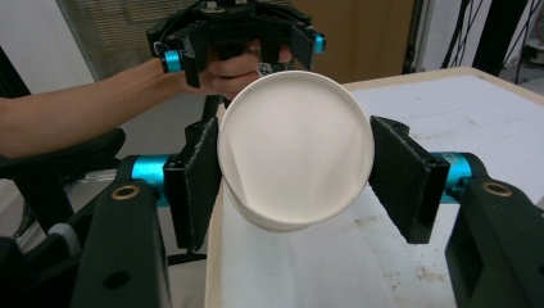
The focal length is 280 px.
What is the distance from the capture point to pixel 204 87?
311 millimetres

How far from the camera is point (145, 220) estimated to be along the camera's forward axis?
0.201 ft

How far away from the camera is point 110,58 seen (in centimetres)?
225.3

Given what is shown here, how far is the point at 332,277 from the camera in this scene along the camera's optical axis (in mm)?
240

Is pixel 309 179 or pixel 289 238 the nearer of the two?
pixel 309 179

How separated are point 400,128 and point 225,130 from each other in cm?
6.2

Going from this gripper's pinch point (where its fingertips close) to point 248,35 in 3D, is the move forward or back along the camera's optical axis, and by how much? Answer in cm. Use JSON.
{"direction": "forward", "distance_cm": 14.1}

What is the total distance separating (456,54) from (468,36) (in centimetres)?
14.5

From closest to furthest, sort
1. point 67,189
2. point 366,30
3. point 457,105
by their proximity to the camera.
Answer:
point 457,105
point 67,189
point 366,30

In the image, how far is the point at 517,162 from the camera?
33.4 cm

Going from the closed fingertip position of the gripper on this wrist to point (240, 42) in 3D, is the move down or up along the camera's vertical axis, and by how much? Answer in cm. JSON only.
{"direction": "up", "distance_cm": 10.9}

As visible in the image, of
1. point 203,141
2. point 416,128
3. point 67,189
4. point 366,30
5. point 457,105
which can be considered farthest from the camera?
point 366,30

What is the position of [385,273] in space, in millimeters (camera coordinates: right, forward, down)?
(97, 237, 103)

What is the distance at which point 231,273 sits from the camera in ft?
0.83

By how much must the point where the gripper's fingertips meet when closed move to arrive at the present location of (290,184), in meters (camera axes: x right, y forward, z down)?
(-0.002, -0.012, 0.004)

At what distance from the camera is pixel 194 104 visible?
6.895 ft

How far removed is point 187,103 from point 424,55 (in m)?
1.75

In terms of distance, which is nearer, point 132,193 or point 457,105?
point 132,193

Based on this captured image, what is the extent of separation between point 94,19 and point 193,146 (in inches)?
102.26

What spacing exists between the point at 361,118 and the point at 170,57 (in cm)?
14.9

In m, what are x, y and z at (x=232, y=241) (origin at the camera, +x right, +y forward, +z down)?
(-0.039, 0.284, 0.090)

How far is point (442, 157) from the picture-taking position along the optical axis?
3.27 inches

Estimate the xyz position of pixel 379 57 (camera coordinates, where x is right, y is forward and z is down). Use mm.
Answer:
(718, 1856, -645)

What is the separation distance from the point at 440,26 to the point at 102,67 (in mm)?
2550

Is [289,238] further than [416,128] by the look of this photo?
No

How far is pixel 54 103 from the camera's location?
355mm

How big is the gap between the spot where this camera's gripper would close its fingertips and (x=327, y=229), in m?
0.19
